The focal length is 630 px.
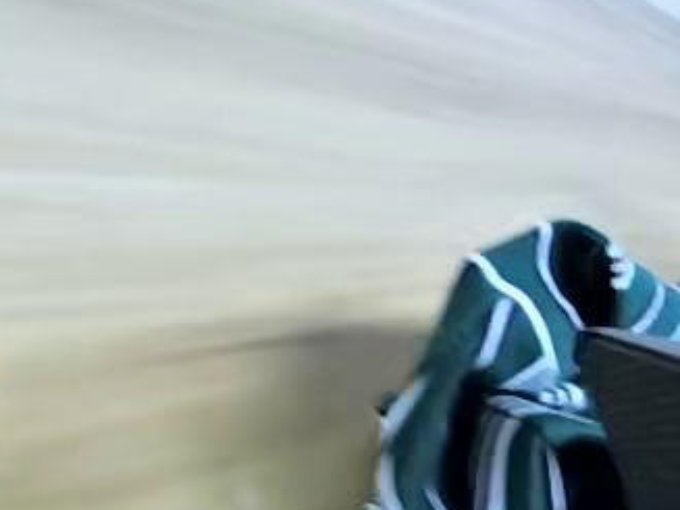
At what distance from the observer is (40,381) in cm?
13.0

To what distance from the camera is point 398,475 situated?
0.422 ft

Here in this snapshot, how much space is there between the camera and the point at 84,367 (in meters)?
0.14

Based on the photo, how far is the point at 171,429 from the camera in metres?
0.14

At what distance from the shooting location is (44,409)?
12.6cm

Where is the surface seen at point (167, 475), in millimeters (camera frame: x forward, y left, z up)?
(133, 38, -49)

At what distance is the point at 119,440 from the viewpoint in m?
0.13

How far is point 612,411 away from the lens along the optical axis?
9.2 cm

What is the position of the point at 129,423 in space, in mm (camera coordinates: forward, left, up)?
(136, 48, -39)

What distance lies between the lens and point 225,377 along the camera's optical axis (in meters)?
0.16

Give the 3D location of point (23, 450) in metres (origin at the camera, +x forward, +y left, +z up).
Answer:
(0.116, 0.064, -0.039)

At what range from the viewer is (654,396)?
82mm
